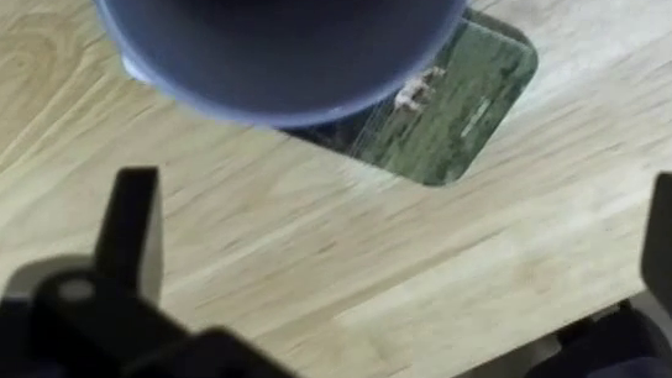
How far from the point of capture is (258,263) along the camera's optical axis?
41.8cm

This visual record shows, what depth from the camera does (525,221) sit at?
0.414 meters

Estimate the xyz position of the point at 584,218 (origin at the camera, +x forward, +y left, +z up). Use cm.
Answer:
(41.5, -10.8, -1.2)

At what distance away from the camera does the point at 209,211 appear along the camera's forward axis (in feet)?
1.302

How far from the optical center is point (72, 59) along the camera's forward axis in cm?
34.3

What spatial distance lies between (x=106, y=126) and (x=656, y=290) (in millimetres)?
251

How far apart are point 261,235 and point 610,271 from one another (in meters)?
0.162

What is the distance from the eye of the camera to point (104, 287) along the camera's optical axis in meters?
0.115

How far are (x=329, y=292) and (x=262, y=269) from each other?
1.35 inches

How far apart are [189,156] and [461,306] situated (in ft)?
0.506

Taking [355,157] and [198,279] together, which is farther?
[198,279]

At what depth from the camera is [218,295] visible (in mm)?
429

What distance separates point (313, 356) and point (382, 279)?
6.0cm

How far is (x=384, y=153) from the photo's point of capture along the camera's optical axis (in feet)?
1.220

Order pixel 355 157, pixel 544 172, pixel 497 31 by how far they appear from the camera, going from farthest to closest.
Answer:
1. pixel 544 172
2. pixel 355 157
3. pixel 497 31

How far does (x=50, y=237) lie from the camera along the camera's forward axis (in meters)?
0.399

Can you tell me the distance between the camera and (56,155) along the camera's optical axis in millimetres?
371

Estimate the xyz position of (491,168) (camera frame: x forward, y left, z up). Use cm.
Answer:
(39.4, -6.5, 0.9)

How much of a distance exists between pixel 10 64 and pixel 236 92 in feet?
0.589

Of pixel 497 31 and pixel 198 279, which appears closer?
pixel 497 31

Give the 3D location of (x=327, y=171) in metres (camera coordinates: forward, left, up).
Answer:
(0.387, 0.004, 0.008)

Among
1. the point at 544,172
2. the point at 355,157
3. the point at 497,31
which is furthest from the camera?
the point at 544,172
